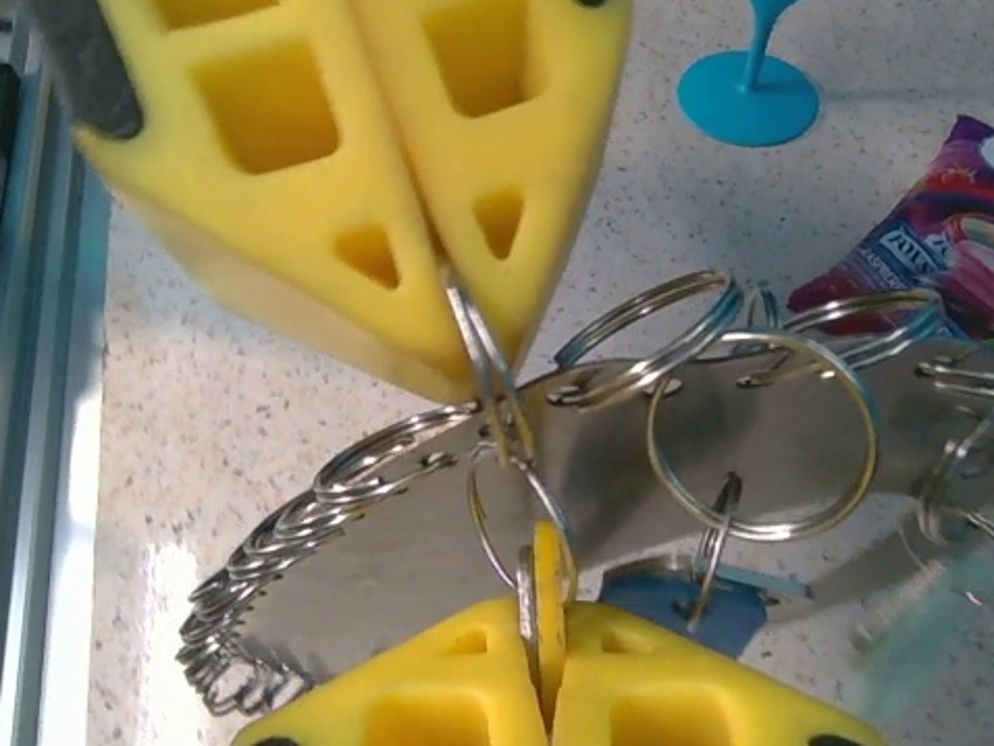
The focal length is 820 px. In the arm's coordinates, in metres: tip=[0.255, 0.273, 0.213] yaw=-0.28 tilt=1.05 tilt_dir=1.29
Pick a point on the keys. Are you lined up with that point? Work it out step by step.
Keys: at (541, 574)
Spot straight below the gripper: (551, 649)
Offset right in the picture ~ -0.001 m
Offset up in the picture ~ 0.004 m
Picture right, in the arm's axes = (cos(yaw), sin(yaw)) = (cos(-0.28), sin(-0.28)) = (0.961, -0.276)
Picture up, in the arm's axes = (-sin(yaw), cos(yaw)) = (0.276, 0.961)
Move = offset right * picture right + offset up * picture up = -0.001 * (0.961, -0.276) + 0.004 * (0.276, 0.961) = (0.000, 0.004) m
Goal = tip + move = (0.255, 0.273) + (0.000, 0.004) = (0.255, 0.277) m
Distance to move = sqrt(0.000**2 + 0.004**2) = 0.004 m
Lined up (within 0.02 m)? 0.004 < 0.02, so yes
